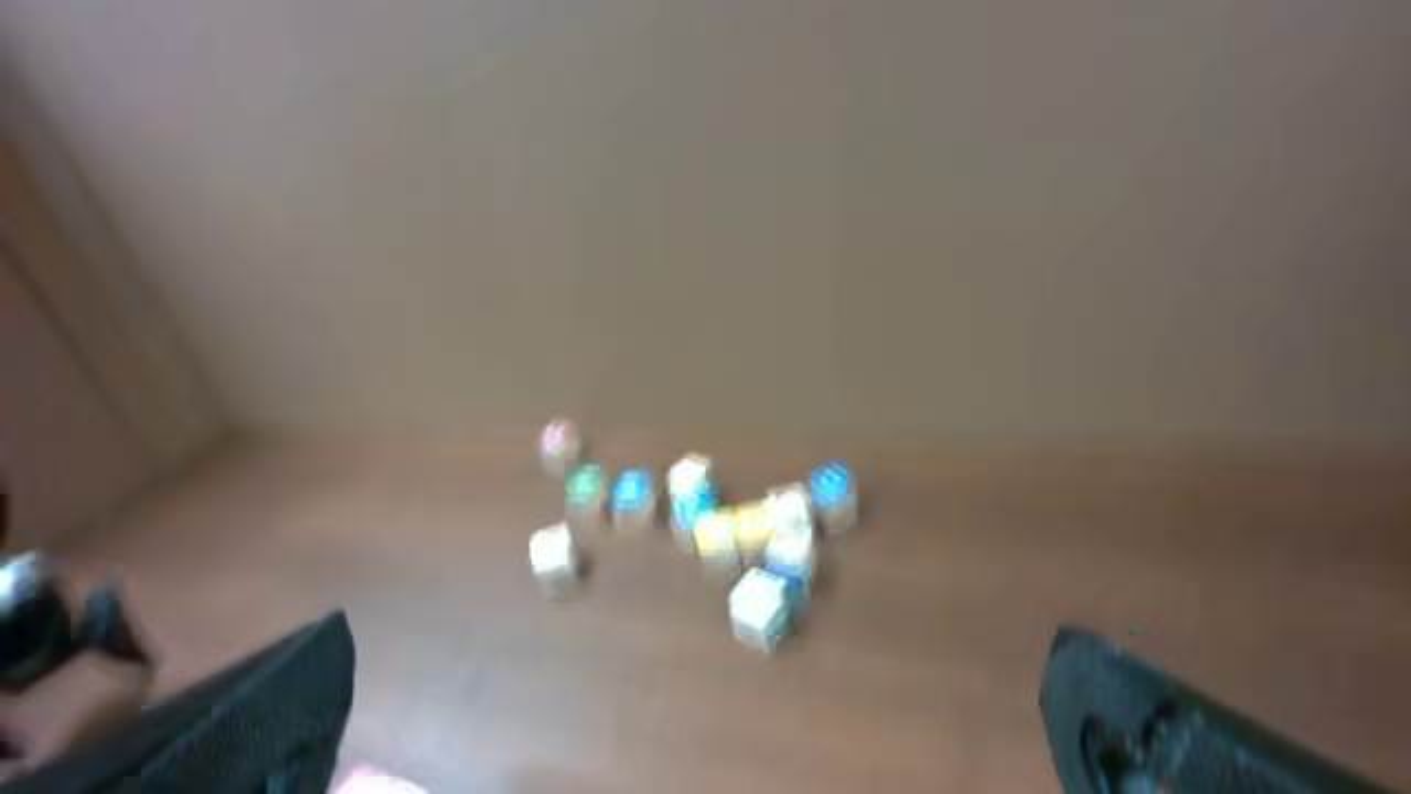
Width across the pale bird-marked cube @ (757, 596), please. A rough figure will do. Don't use digits. Answer: Four centimetres
What depth would a depth sensor at the camera report for the pale bird-marked cube @ (757, 596)? A rough figure will do. Don't use digits. Answer: Fifty centimetres
